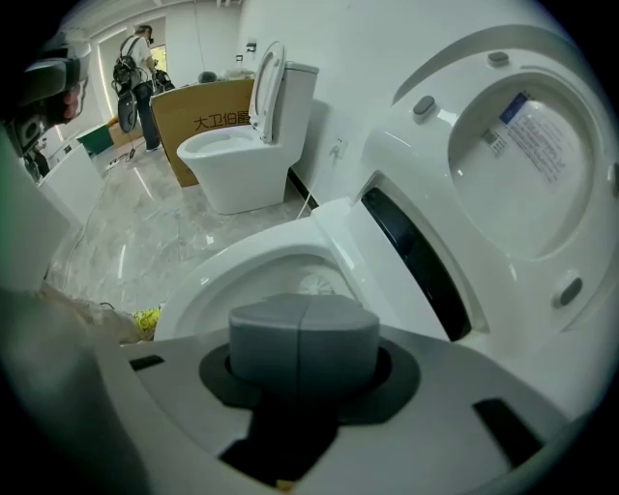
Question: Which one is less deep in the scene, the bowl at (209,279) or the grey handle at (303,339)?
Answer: The grey handle is closer to the camera.

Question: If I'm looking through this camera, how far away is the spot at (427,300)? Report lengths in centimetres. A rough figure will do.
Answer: It's 17 cm away.

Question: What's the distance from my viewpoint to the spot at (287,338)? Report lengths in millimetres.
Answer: It's about 53 mm away.

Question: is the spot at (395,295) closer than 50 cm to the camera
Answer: yes

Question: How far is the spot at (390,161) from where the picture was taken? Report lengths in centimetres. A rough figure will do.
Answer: The camera is 18 cm from the spot at (390,161).

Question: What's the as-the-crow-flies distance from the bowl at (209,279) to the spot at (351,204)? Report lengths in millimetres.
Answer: ~305 mm

